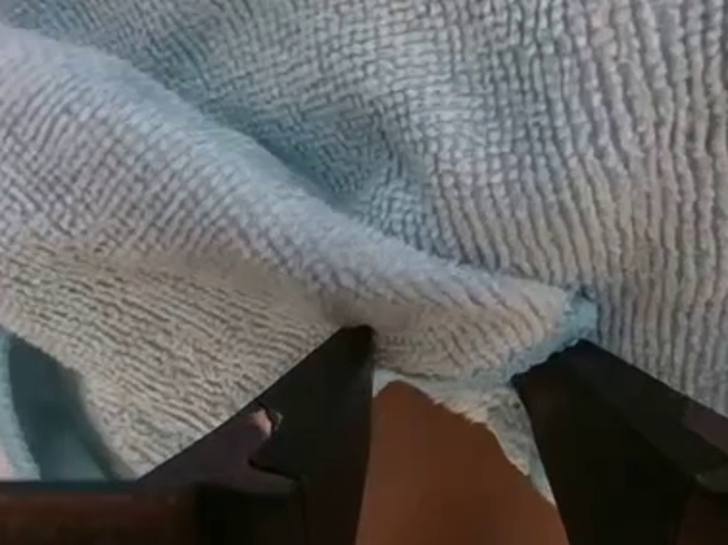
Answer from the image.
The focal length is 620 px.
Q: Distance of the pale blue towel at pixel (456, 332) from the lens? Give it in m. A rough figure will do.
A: 0.09 metres
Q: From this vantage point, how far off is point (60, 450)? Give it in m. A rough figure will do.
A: 0.13 metres
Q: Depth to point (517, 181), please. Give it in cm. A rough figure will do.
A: 9 centimetres
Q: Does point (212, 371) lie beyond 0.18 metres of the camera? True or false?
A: false
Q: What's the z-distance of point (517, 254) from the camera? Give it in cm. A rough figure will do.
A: 9 centimetres
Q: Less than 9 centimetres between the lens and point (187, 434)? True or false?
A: false
